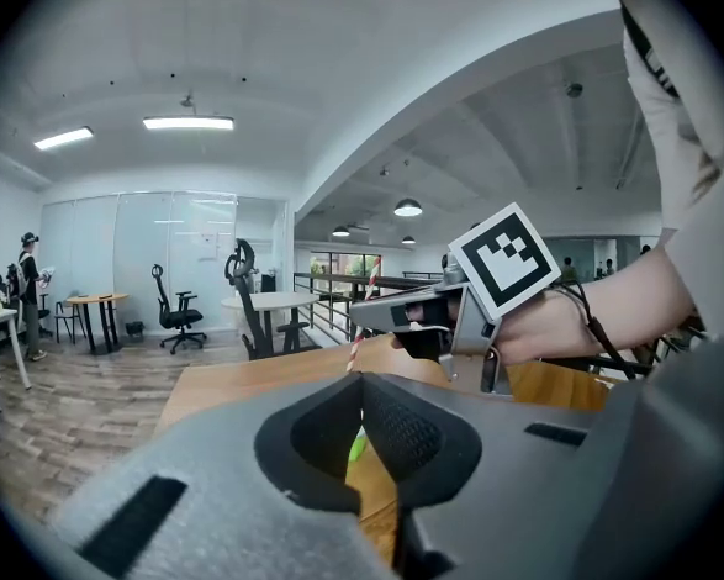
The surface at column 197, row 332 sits 227.9 cm from the camera.
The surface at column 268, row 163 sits 281.5 cm from the camera.
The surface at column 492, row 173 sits 373.3 cm from the camera.
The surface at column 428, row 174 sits 420.5 cm from the camera.
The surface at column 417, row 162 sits 369.0 cm from the camera.
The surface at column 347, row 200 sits 577.7 cm from the camera.
